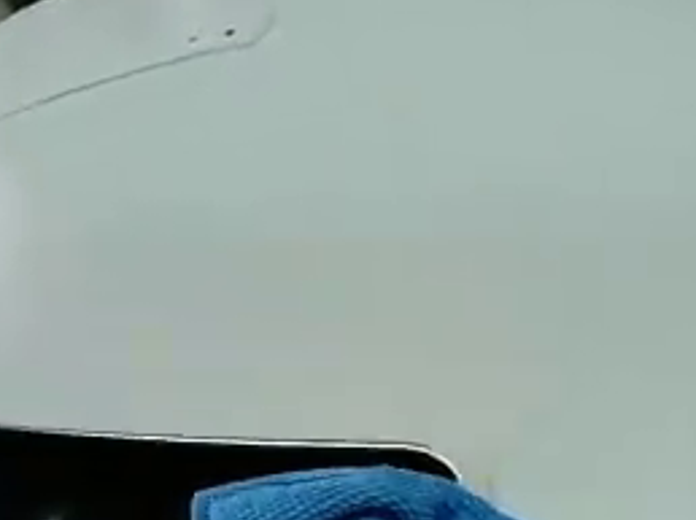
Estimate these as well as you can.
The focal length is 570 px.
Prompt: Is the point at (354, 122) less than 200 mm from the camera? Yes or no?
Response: no

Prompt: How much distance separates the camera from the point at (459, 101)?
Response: 28.4 cm

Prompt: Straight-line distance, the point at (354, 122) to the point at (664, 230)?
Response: 15.8 cm

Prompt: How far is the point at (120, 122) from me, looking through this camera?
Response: 35.7 cm

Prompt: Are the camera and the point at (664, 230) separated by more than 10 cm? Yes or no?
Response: yes

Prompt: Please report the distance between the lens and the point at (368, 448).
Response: 15.1 cm

